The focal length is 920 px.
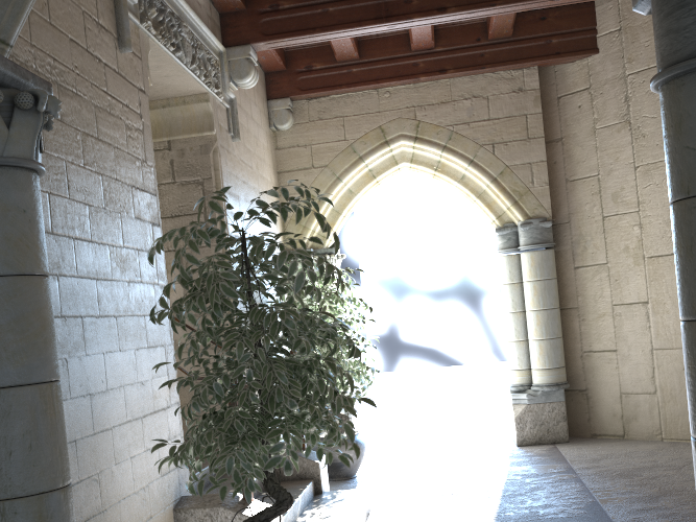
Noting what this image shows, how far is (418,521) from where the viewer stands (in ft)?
16.2

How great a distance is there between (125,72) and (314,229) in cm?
373

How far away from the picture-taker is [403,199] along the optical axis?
30.7 feet

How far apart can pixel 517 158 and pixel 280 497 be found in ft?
15.8

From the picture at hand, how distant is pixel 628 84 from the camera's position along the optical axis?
278 inches

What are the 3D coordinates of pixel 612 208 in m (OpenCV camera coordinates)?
(2.00, -0.39, 7.19)

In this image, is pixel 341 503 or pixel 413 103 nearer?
pixel 341 503

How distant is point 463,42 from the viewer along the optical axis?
7.36m

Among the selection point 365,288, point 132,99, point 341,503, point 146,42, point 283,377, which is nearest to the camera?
point 283,377

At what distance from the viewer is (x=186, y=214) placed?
5.56 metres

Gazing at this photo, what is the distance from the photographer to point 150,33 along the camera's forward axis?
438 centimetres

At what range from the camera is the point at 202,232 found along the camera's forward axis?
2.99m

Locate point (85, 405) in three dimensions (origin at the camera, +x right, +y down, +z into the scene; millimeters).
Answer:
(-898, 492, 3089)

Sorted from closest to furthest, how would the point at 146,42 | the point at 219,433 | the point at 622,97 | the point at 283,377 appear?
the point at 283,377, the point at 219,433, the point at 146,42, the point at 622,97

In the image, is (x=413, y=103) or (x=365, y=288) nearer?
(x=413, y=103)

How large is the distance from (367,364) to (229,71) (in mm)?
2142

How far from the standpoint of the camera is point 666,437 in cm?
686

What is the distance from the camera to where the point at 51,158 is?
3.08 m

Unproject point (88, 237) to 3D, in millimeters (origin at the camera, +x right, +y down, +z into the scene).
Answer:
(-939, -85, 3318)

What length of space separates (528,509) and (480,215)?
4662mm

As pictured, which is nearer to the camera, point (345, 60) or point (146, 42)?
point (146, 42)

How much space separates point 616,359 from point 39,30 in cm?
533

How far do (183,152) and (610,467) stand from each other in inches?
133
